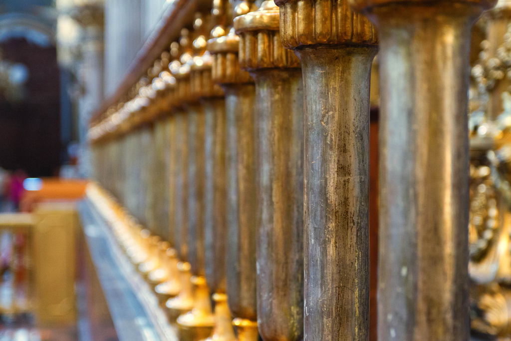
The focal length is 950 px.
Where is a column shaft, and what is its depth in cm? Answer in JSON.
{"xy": [241, 199], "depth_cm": 205.1}
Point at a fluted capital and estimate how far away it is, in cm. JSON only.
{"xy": [204, 78], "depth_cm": 235.5}
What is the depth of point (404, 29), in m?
1.466
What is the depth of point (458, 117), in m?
1.468
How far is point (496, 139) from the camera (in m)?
2.917
